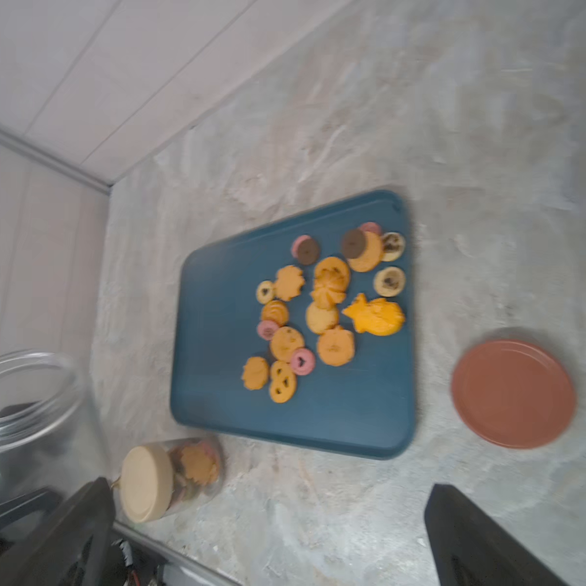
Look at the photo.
Is the gap between the fingertips and the jar located at [173, 472] smaller than 15 centimetres?
no

Determine how far the end effector tips are from the round red-brown lid. I need it in cm. No need to be exact. Spell it out.
twenty-seven centimetres

How far left/right must the TCP travel to sit in line with the blue tray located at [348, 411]? I need it in cm. No need to be exact. Spell it out.
right: nine centimetres

